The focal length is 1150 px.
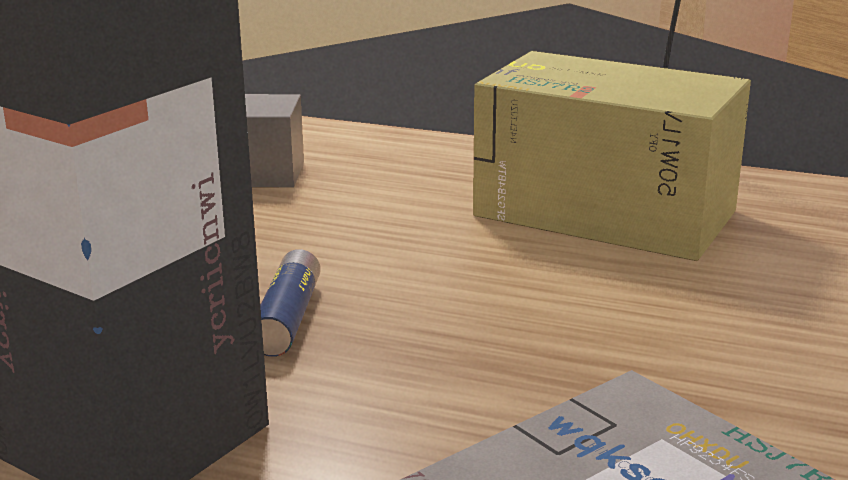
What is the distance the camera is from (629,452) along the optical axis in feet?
1.203

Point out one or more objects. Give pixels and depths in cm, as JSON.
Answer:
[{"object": "battery", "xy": [287, 300], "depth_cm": 47.2}]

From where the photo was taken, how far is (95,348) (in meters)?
0.341

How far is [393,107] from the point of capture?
76.5 cm

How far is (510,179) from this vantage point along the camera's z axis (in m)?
0.575

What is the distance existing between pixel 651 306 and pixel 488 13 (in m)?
4.160

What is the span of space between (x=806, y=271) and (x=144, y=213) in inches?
12.77

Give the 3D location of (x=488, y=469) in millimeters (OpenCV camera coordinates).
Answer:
(20, 72, 359)

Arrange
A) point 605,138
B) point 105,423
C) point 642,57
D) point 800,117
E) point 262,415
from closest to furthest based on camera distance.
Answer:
1. point 105,423
2. point 262,415
3. point 605,138
4. point 800,117
5. point 642,57

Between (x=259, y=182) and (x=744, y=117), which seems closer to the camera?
(x=744, y=117)

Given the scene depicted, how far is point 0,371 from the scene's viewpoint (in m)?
0.378

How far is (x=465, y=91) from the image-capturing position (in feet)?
2.614

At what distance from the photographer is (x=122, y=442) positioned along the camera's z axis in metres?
0.357

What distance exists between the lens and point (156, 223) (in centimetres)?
34.7

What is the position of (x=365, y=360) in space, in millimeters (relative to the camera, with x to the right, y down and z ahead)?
(-24, 48, 461)

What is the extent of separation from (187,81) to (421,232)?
0.246 meters

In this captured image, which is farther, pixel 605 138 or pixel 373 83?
pixel 373 83

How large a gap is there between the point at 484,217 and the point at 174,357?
0.254 meters
